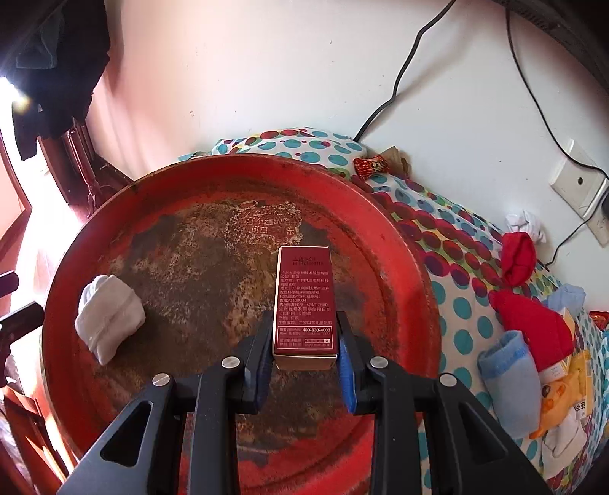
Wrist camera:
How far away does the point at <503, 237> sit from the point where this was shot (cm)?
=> 23.2 cm
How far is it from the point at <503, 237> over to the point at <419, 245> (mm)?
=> 151 mm
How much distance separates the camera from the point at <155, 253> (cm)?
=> 19.2 cm
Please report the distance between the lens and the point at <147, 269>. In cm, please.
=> 18.1 cm
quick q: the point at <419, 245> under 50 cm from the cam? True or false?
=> True
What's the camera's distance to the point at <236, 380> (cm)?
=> 7.1 cm
